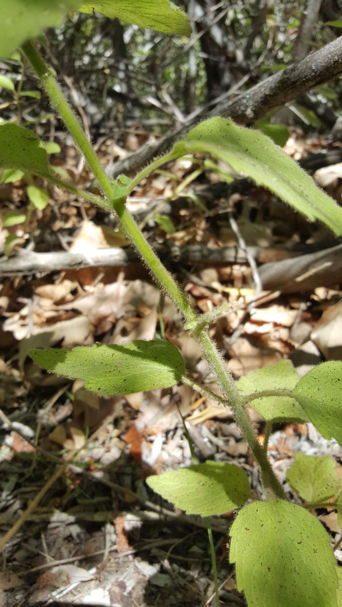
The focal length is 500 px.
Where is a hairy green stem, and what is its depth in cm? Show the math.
Pixel: (157, 267)
Edge pixels: (30, 41), (282, 496)
Size in the image = √((282 − 30)² + (496 − 41)²) = 520 px
Real size ≈ 16.0 cm
Distance from the camera = focal length × real size ÷ size in the image = 500 × 16.0 ÷ 520 = 15.4 cm
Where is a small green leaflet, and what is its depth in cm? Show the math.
Pixel: (116, 366)
Edge pixels: (31, 357), (183, 367)
Size in the image = √((183 − 31)² + (367 − 357)²) = 152 px
Real size ≈ 4.7 cm
Distance from the camera = focal length × real size ÷ size in the image = 500 × 4.7 ÷ 152 = 15.5 cm
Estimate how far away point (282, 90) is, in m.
0.205
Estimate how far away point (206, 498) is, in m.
0.159
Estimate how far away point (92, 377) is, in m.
0.147
